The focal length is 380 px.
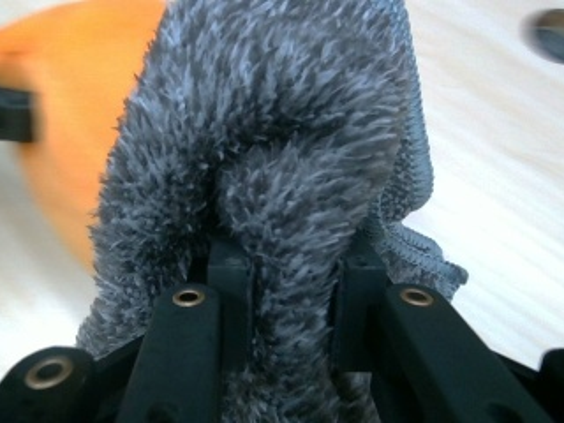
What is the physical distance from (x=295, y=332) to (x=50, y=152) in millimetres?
111

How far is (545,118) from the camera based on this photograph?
25.4 cm

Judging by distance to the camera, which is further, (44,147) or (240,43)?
(44,147)

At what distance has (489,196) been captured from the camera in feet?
0.767

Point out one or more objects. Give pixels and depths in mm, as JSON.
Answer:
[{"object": "orange plush ball", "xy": [71, 106], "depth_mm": 117}, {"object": "grey fuzzy cloth", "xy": [270, 113], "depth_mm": 70}]

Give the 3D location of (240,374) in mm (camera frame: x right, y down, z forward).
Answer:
(-9, 35, 81)

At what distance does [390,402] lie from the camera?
7.1 centimetres

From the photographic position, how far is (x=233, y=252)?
7.8 cm

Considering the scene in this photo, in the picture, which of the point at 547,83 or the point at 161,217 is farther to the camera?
the point at 547,83

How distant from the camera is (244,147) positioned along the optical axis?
7.6 cm

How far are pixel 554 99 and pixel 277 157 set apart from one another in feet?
0.853

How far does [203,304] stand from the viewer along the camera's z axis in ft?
0.226

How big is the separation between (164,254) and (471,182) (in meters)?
0.207

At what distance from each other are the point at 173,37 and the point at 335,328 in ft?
0.213

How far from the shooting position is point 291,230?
0.075 metres

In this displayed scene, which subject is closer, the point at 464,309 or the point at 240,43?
the point at 240,43

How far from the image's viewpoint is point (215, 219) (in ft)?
0.277

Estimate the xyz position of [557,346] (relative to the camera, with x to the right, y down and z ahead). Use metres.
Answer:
(0.138, 0.068, 0.206)
